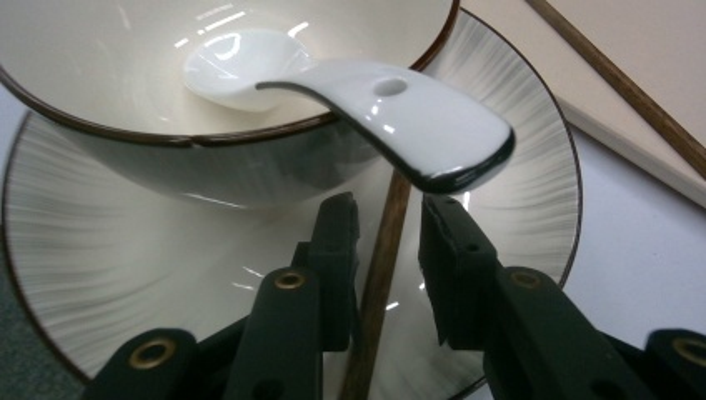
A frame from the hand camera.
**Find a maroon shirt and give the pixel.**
maroon shirt not visible

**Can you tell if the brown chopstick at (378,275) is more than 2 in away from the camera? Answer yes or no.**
yes

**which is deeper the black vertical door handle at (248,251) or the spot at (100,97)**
not in the image

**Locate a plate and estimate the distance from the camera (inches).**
(100,275), 4.3 in

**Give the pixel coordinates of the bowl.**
(100,50)

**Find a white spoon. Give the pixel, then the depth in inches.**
(392,114), 2.1 in

